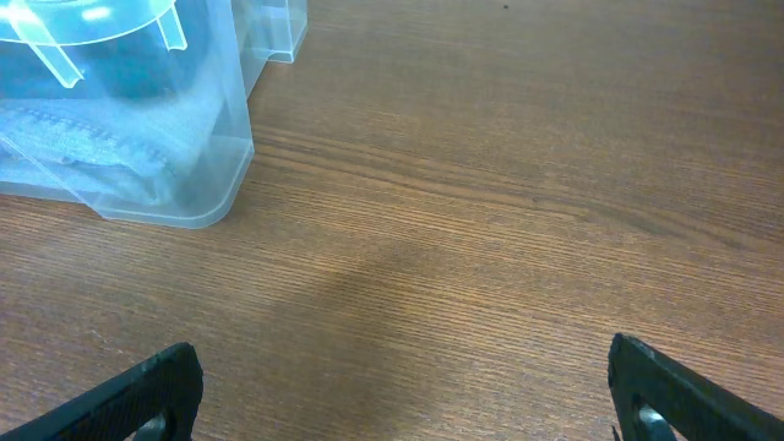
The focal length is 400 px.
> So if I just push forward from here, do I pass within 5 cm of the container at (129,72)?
no
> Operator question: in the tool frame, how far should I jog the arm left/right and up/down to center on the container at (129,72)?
left by 4.0 in; up by 2.3 in
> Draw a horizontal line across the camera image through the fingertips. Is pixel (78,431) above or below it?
below
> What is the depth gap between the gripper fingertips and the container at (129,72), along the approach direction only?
3.5 in
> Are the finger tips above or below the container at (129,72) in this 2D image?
below
